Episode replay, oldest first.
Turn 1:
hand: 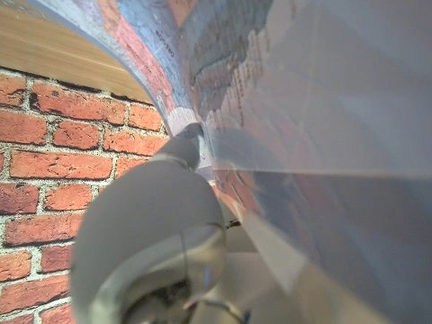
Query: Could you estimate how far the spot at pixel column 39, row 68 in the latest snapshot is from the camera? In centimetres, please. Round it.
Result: 45 centimeters
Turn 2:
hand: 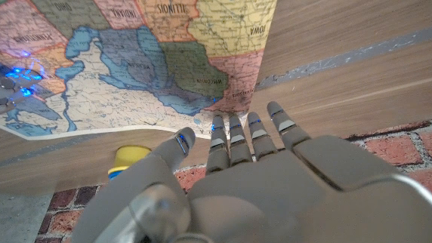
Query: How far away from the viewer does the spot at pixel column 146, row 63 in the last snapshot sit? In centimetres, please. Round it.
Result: 15 centimeters
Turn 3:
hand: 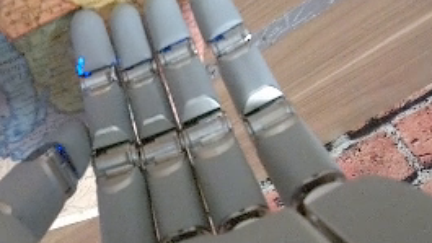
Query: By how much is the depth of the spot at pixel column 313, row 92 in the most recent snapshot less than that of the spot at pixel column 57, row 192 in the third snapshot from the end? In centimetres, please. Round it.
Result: 17 centimeters
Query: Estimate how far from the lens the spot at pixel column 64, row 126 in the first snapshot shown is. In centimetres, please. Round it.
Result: 52 centimeters
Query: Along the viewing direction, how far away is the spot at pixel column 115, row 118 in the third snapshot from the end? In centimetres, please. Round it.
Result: 57 centimeters
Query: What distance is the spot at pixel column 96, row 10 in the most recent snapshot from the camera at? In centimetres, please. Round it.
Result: 14 centimeters
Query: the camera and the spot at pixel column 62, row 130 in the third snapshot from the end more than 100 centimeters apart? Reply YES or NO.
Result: NO
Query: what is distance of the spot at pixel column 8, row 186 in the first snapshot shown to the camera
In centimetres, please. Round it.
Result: 47 centimeters
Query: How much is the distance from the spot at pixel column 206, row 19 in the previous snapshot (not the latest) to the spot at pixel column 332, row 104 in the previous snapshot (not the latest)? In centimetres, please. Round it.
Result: 25 centimeters
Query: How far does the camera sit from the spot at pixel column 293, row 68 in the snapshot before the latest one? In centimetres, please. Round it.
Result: 20 centimeters
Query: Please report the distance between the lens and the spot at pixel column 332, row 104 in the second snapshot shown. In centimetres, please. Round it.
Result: 28 centimeters
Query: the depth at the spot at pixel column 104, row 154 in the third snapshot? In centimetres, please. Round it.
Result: 11 centimeters
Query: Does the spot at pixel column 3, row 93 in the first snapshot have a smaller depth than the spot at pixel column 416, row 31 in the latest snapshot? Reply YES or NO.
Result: NO
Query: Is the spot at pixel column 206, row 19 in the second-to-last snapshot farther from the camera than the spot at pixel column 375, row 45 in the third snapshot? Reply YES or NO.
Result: NO
